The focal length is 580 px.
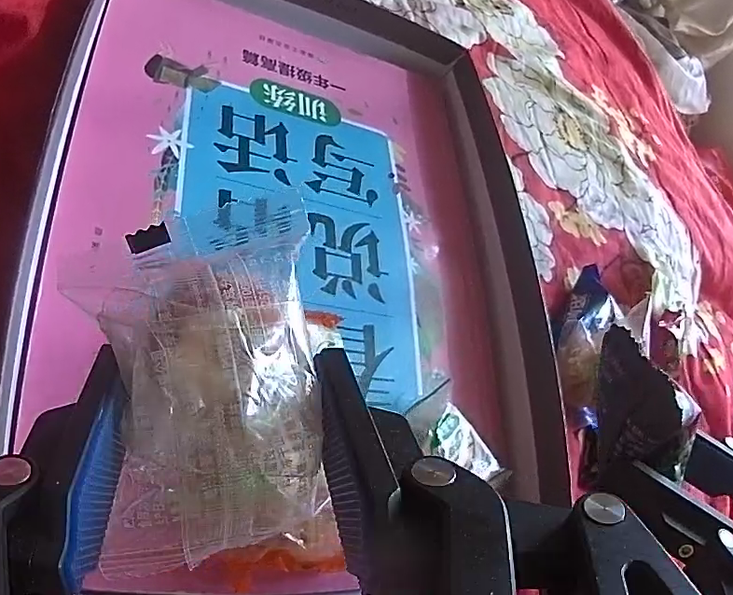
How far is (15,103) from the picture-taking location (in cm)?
19.1

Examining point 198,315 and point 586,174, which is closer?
point 198,315

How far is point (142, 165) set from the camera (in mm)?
215

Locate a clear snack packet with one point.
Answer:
[217,378]

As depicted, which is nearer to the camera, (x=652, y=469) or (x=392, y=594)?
(x=392, y=594)

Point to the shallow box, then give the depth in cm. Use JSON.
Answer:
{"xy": [497, 172], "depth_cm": 31.1}

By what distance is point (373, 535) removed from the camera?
0.076 metres

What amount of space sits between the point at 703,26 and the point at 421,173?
1749 millimetres

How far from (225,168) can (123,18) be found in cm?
9.4

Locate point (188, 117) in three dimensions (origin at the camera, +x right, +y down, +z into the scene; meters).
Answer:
(-0.077, -0.079, 0.236)

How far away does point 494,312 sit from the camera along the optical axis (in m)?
0.292

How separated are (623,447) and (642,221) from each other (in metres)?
0.303

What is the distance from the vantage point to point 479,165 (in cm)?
31.9

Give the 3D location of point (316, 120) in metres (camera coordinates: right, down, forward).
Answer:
(-0.024, -0.088, 0.280)

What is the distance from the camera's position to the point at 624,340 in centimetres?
17.6

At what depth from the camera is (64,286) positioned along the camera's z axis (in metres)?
0.179

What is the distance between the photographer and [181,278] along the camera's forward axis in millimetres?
104

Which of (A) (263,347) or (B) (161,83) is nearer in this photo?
(A) (263,347)

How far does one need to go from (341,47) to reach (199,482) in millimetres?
280
